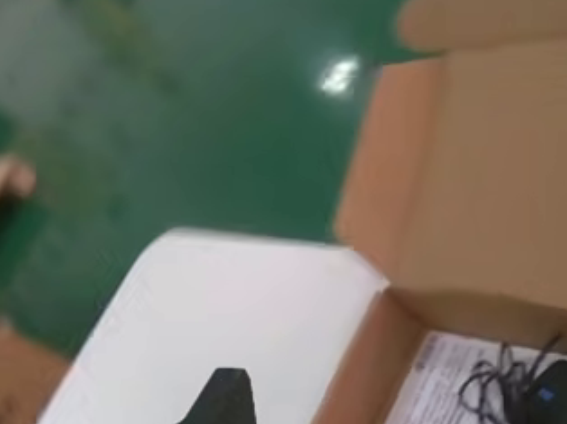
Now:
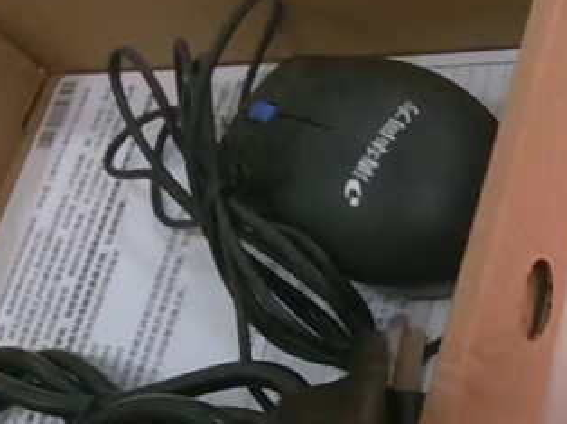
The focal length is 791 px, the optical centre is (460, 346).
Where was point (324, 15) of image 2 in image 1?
out of view
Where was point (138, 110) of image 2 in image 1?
[474, 366]
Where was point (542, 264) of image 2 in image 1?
out of view
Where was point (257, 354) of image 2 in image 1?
out of view
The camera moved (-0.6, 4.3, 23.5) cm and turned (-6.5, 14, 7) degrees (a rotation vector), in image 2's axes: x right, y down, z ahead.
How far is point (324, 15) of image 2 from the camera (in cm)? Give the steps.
In image 1: out of view, so can't triangulate
Depth by eye: about 24.4 cm
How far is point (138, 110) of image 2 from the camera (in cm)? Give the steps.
In image 1: (474, 366)
Lens distortion: small
Without the rotation = (474, 366) rotated by (6.5, -14, -7) degrees = (274, 285)
Shift in y = 285 - 110 = 175 px
Pixels from centre = 285 - 346 = -61 px
Depth = (focal length * move down - pixels from centre * move ahead) / shift = (791 * 4.3 - (-61) * 23.5) / 175 = (3401.3 - (-1433.5)) / 175 = 4834.8 / 175 = 27.6 cm
